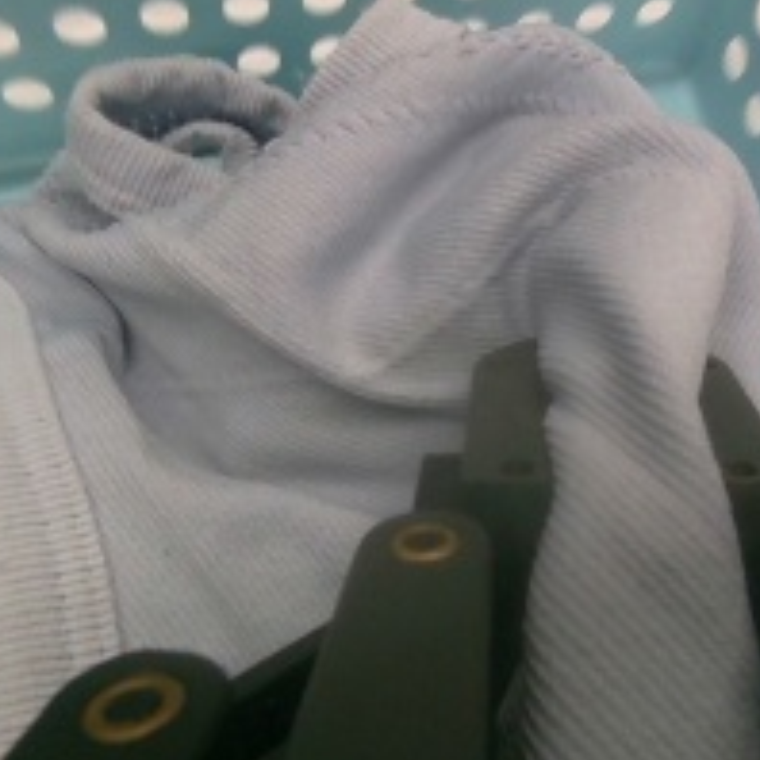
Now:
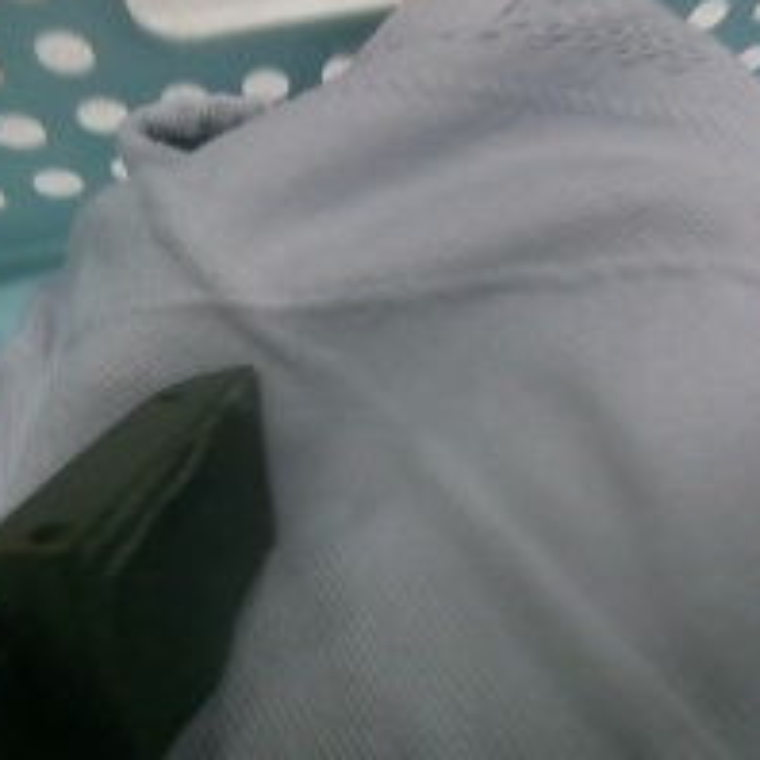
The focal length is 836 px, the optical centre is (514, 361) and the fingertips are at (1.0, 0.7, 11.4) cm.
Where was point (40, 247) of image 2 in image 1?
out of view
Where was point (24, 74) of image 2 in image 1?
out of view
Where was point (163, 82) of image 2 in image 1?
[53, 4]
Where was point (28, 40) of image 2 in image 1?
out of view
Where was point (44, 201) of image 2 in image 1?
out of view
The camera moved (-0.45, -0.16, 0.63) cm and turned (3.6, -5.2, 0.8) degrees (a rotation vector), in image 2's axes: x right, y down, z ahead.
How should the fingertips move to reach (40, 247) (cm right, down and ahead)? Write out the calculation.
Match in image 1: out of view, so can't triangulate
Depth by eye ≈ 17.5 cm
Right of the camera = (x - centre x) * depth / focal length = (40 - 514) * 17.5 / 836 = -9.9 cm
Down from the camera = (y - centre y) * depth / focal length = (247 - 361) * 17.5 / 836 = -2.4 cm
Offset = (right, down, depth) - fingertips = (-9.9, -2.4, 17.5) - (1.0, 0.7, 11.4) = (-10.9, -3.1, 6.1) cm
Between the fingers? no
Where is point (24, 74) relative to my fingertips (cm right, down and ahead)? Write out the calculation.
Match in image 1: out of view, so can't triangulate
Depth by eye ≈ 13.8 cm
Right of the camera = (x - centre x) * depth / focal length = (24 - 514) * 13.8 / 836 = -8.1 cm
Down from the camera = (y - centre y) * depth / focal length = (74 - 361) * 13.8 / 836 = -4.7 cm
Offset = (right, down, depth) - fingertips = (-8.1, -4.7, 13.8) - (1.0, 0.7, 11.4) = (-9.1, -5.4, 2.4) cm
Between the fingers? no
